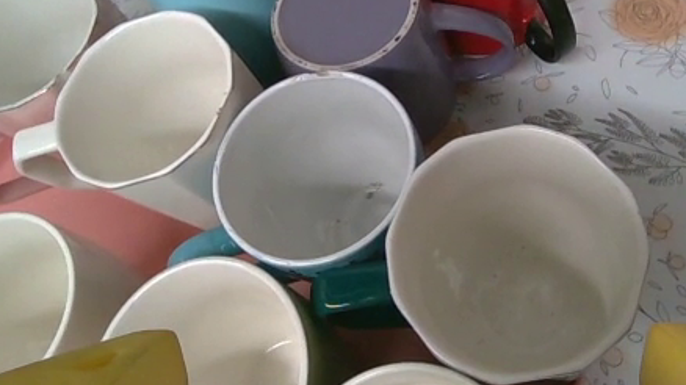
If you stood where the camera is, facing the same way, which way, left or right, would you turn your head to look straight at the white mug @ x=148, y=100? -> left
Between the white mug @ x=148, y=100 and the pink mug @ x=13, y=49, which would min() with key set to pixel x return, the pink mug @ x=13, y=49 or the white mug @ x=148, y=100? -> the pink mug
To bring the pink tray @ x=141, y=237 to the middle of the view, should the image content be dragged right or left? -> right
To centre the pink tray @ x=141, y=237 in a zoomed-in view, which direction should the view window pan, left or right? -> left
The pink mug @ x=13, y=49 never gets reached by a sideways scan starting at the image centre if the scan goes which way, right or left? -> right
